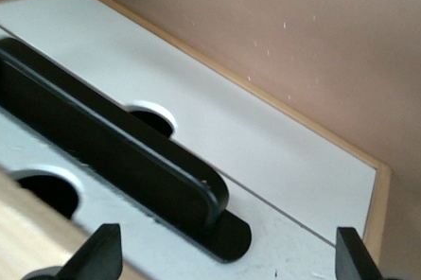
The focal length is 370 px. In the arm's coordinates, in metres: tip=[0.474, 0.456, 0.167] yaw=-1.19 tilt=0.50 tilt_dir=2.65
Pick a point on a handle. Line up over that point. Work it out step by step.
Handle: pixel (101, 137)
Where the gripper would land: (318, 95)
Offset right in the picture ~ -0.089 m
Offset up in the picture ~ 0.019 m (measured in the arm's xy plane; from this camera angle, the point appears below the landing spot)
Picture right, in the arm's axes = (cos(yaw), sin(yaw)) = (cos(-1.19), sin(-1.19)) = (0.372, -0.928)
Picture up, in the arm's axes = (-sin(yaw), cos(yaw)) = (0.928, 0.372)
Move = offset right * picture right + offset up * picture up = -0.089 * (0.372, -0.928) + 0.019 * (0.928, 0.372) = (-0.015, 0.090) m
New position = tip + move = (0.474, 0.456) + (-0.015, 0.090) = (0.459, 0.546) m
Length of the move = sqrt((-0.015)**2 + 0.090**2) = 0.091 m
Lined up before the move (within 0.02 m)? 0.091 >= 0.02, so no
